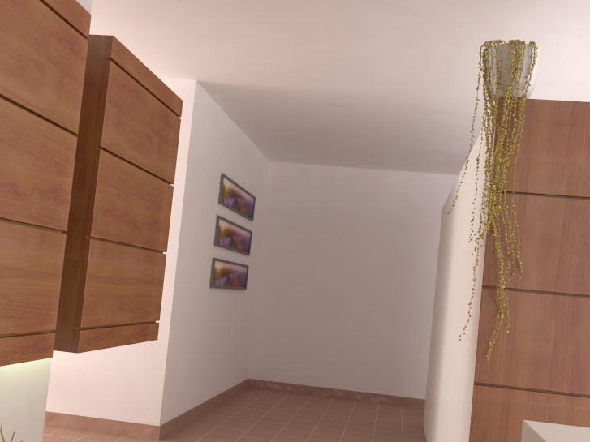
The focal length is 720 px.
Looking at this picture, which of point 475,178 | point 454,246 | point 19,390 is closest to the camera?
point 19,390

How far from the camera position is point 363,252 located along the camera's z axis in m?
7.77

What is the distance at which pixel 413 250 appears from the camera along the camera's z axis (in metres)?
7.70

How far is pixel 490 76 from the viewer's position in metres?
3.08

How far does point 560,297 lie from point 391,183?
493cm

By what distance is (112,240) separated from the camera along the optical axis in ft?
9.43

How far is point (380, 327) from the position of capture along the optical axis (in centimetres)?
766

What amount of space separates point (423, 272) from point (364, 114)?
263 centimetres

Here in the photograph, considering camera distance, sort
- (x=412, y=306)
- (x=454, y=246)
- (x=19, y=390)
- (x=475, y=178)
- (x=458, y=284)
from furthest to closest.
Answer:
(x=412, y=306)
(x=454, y=246)
(x=458, y=284)
(x=475, y=178)
(x=19, y=390)

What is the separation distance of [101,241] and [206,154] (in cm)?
272

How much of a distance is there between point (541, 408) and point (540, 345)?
0.25 metres

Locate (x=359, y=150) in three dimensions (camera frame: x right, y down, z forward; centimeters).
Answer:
(62, -67, 692)

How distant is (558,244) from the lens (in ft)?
9.69

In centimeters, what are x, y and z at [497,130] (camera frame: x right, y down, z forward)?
(85, -38, 304)

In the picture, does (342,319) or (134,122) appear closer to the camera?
(134,122)

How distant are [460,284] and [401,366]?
12.4ft

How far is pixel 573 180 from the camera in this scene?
2973 mm

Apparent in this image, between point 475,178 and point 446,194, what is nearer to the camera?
point 475,178

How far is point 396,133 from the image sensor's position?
6.07m

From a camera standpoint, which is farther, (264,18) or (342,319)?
(342,319)

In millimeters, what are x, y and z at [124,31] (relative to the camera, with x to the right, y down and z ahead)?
(-982, -1092, 4195)

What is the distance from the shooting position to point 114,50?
276cm

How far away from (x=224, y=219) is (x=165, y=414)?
1.81m
